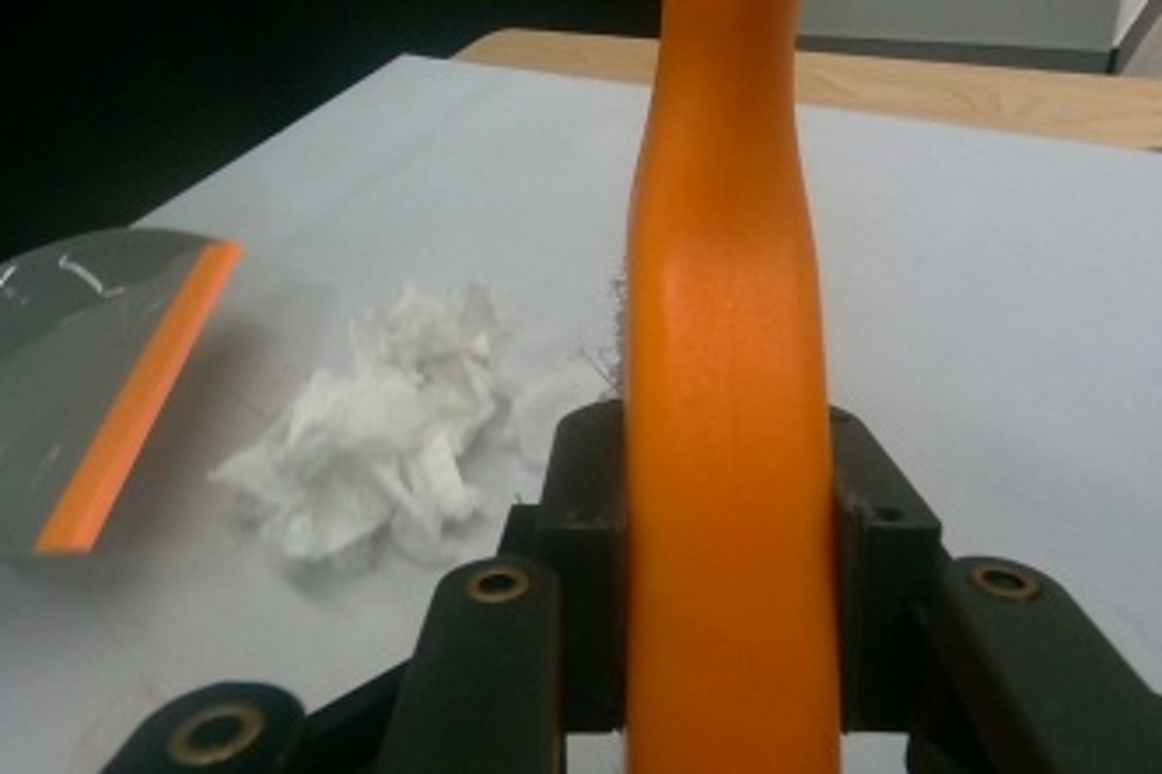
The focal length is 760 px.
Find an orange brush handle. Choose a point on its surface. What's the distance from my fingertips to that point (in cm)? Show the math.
Where the fingertips would meet: at (695, 478), depth ≈ 11.2 cm
Orange brush handle: at (733, 611), depth ≈ 7.8 cm
Ahead = object depth − fingertip depth = 7.8 − 11.2 = -3.4 cm
Right of the fingertips ≈ 0.1 cm
Down from the fingertips ≈ 1.1 cm
Total distance = √(ahead² + right² + down²) = √((-3.4)² + 0.1² + 1.1²) = 3.6 cm
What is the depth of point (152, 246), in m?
0.348
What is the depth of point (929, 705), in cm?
7.5
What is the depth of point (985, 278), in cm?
28.5
